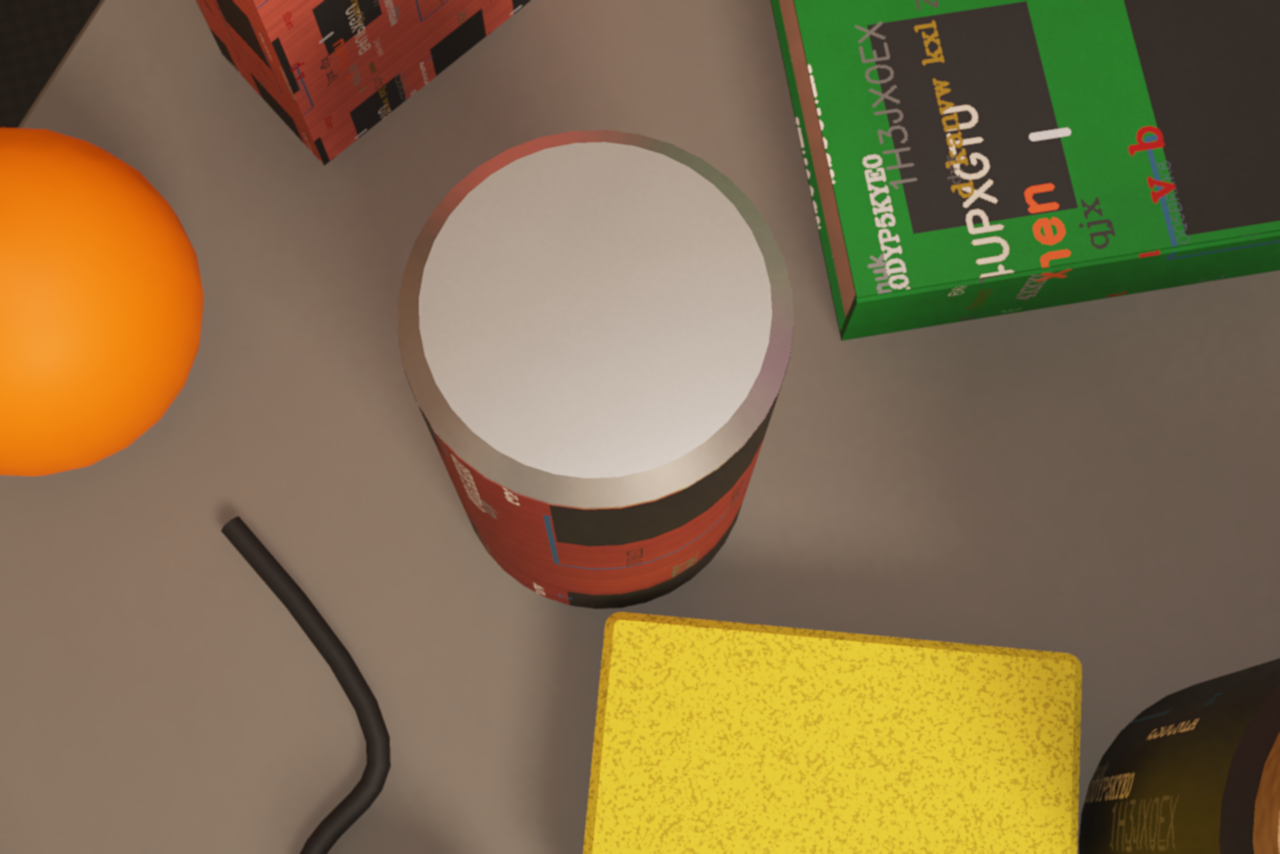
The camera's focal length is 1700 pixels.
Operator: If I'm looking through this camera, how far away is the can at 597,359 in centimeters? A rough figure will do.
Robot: 28
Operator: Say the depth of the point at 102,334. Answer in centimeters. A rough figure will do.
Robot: 34
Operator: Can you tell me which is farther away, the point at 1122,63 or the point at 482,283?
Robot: point at 1122,63
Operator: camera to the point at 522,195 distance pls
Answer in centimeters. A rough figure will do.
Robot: 28
